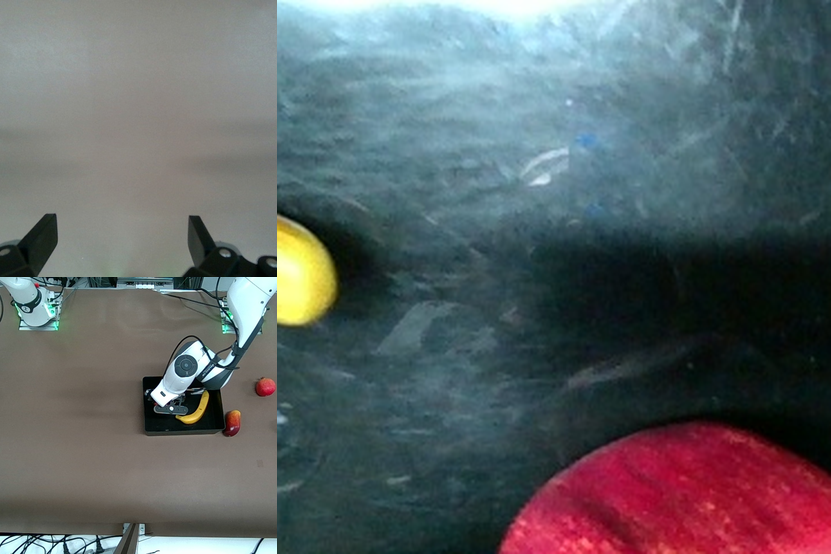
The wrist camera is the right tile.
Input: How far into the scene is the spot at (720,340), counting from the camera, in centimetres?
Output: roughly 18.4 cm
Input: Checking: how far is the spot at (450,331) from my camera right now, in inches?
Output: roughly 7.4 in
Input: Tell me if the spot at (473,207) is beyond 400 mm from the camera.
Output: nope
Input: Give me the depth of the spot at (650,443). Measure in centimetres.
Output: roughly 16.0 cm
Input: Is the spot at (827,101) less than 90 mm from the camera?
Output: nope
